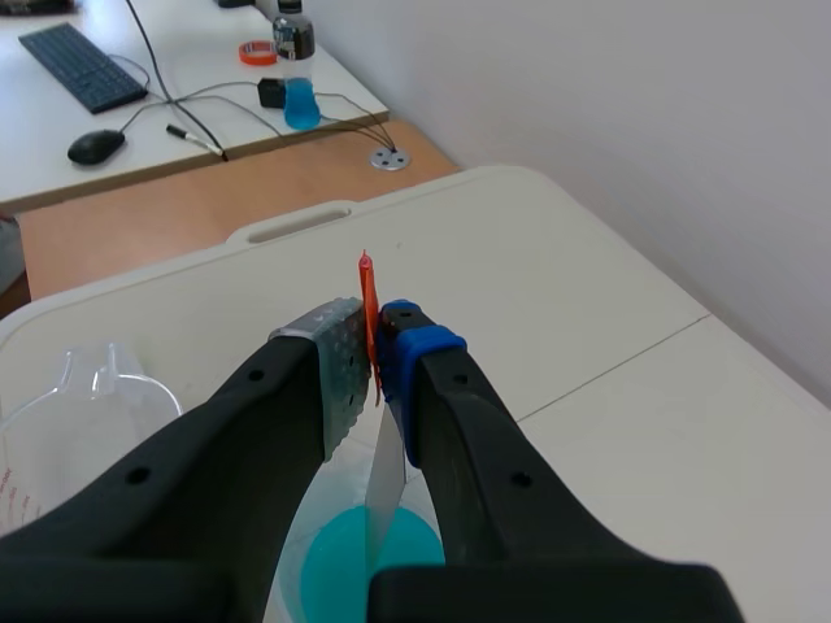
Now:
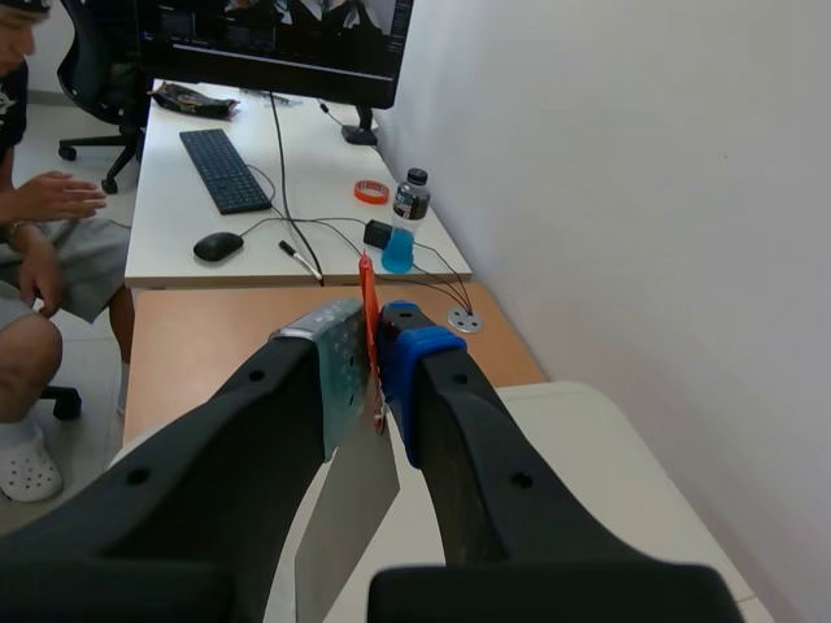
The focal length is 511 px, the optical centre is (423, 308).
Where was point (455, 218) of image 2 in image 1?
[357, 57]
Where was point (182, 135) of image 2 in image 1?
[22, 40]
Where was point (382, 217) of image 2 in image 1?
[273, 72]
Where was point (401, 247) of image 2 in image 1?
[302, 99]
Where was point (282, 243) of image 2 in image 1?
[169, 127]
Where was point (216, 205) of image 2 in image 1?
[83, 105]
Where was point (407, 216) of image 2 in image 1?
[293, 56]
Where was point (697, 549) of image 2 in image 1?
[651, 289]
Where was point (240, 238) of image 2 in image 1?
[120, 133]
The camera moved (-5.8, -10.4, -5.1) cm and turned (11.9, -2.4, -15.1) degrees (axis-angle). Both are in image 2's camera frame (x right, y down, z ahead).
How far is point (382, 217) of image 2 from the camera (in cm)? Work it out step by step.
Match in image 1: (273, 72)
Lens distortion: small
With the camera's turn undone = (273, 72) rotated by (-11.9, 2.4, 15.1) degrees = (354, 167)
Shift in y = 167 - 217 = -50 px
Pixels from centre = 167 - 308 = -141 px
Depth = (focal length * move down - pixels from centre * move ahead) / shift = (511 * (-10.4) - (-141) * (-5.1)) / (-50) = (-5314.4 - 719.1) / (-50) = -6033.5 / (-50) = 120.7 cm
